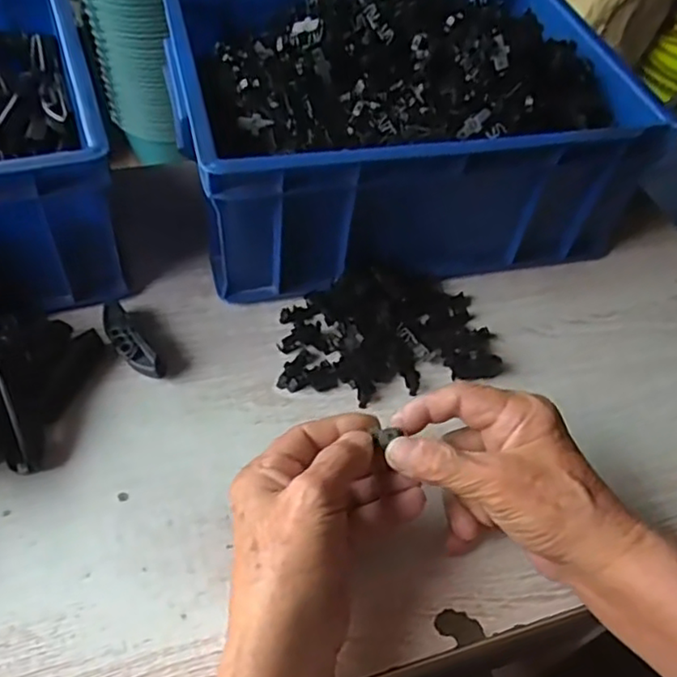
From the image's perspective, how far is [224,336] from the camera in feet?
1.531

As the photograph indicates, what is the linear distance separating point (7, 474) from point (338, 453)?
0.686ft

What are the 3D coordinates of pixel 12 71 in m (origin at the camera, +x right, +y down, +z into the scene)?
(-0.267, -0.218, 0.536)

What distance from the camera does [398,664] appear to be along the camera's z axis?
33.4cm

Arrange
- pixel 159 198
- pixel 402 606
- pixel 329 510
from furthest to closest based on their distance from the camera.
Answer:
pixel 159 198
pixel 402 606
pixel 329 510

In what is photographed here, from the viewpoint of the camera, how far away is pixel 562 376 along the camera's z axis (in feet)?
1.557

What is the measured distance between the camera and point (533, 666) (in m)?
1.006

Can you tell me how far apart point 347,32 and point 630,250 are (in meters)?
0.299

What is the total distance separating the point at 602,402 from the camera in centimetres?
46.6

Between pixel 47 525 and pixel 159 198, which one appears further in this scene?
pixel 159 198

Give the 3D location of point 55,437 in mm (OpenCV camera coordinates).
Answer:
(-181, 64, 403)

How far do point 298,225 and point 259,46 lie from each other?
164 millimetres

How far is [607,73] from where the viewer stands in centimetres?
51.6

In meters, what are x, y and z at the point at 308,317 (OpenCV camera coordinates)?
(-0.022, -0.015, 0.473)

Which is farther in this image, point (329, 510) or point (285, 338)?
point (285, 338)

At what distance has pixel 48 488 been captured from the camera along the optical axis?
38.1 centimetres

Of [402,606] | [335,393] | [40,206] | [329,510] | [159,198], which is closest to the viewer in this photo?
[329,510]

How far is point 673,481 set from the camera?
1.398ft

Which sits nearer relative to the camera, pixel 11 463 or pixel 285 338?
pixel 11 463

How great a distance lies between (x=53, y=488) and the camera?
0.381 metres

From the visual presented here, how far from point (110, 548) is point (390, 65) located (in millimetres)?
392

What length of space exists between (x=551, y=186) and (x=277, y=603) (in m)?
0.353

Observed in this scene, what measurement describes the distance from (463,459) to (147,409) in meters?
0.215
